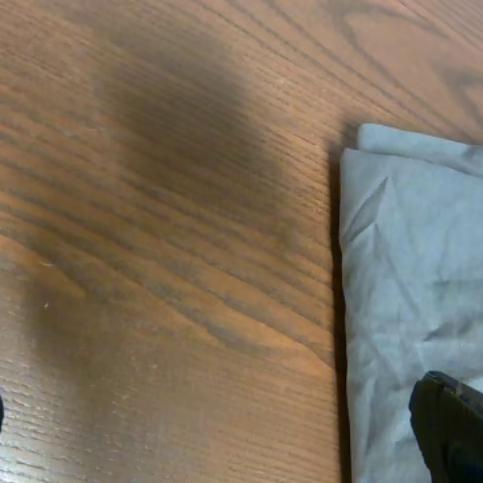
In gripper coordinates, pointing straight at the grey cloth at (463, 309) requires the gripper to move down.
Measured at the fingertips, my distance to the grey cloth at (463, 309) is 228 millimeters.
